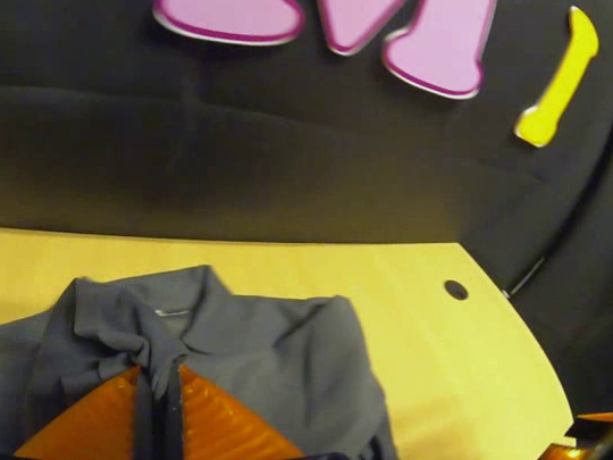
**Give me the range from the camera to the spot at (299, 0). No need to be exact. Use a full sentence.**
The z-distance from the camera to the spot at (299, 0) is 9 inches.

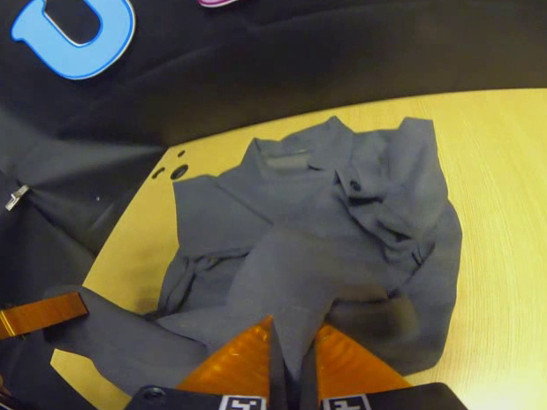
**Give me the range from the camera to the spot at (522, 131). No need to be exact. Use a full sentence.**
The z-distance from the camera to the spot at (522, 131) is 13 inches.

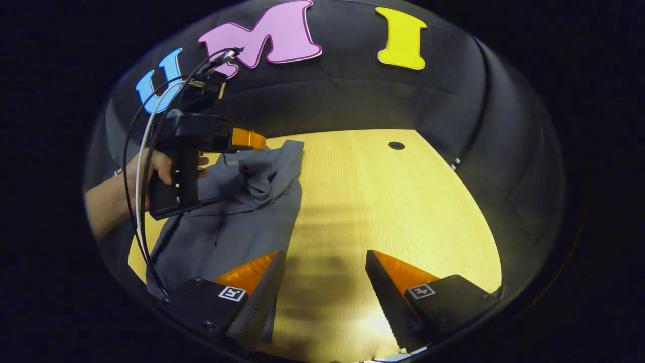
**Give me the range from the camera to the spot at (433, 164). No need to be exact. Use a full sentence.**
The z-distance from the camera to the spot at (433, 164) is 16 inches.

